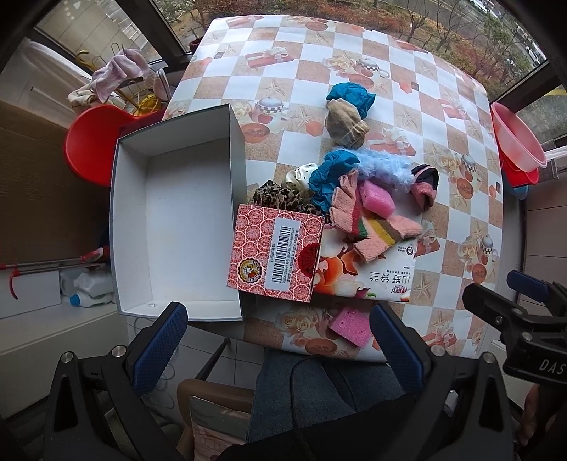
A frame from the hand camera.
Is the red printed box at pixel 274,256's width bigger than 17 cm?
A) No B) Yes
A)
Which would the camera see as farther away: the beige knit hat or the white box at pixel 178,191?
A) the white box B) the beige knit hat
A)
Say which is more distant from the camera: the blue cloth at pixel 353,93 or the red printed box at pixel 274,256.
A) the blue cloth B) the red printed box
A)
